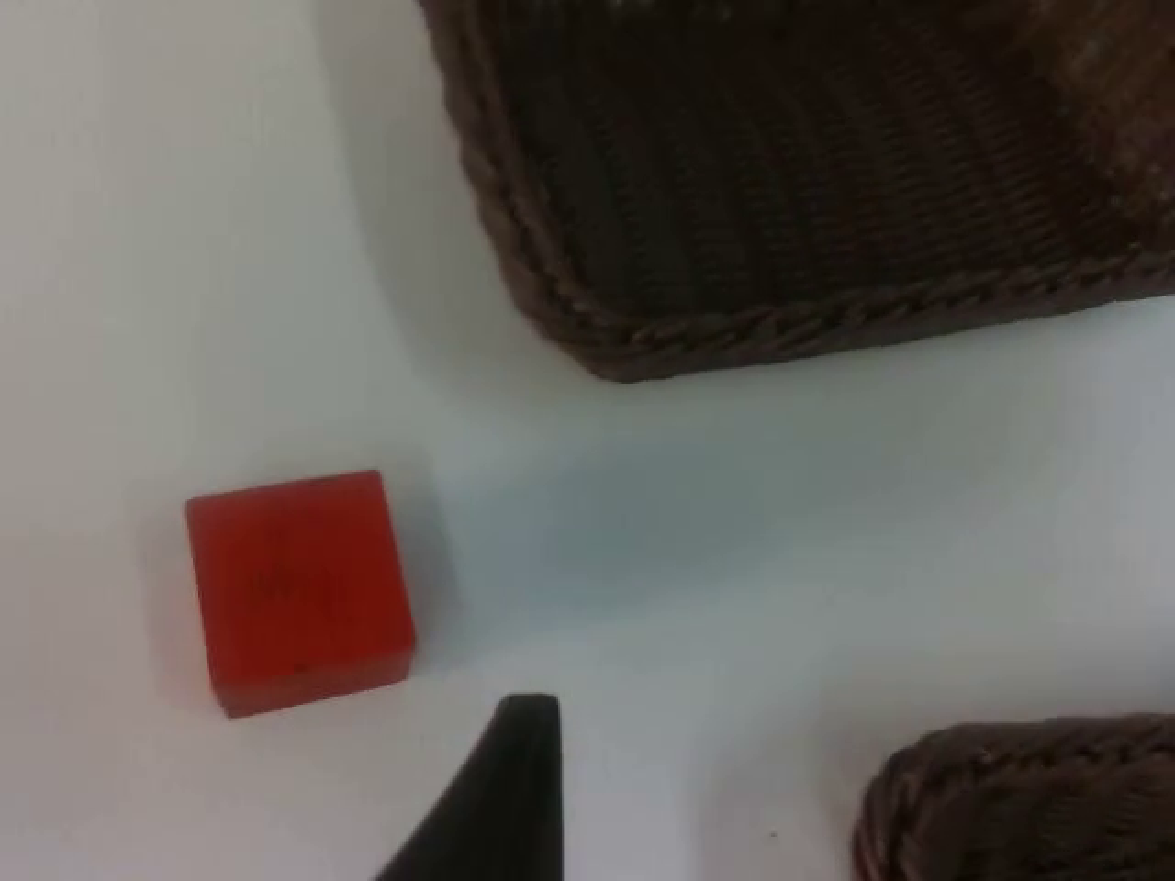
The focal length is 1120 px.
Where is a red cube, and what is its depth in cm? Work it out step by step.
Position in the image: (298, 590)
Edge pixels: (199, 610), (404, 577)
Size in pixels = sqrt((404 - 199)**2 + (610 - 577)**2) = 208 px
Physical size ~ 4.9 cm
Distance from the camera = focal length * physical size / size in pixels = 1120 * 4.9 / 208 = 26.4 cm
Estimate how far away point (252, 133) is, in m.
0.39
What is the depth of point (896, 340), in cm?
38.5
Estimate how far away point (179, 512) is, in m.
0.33
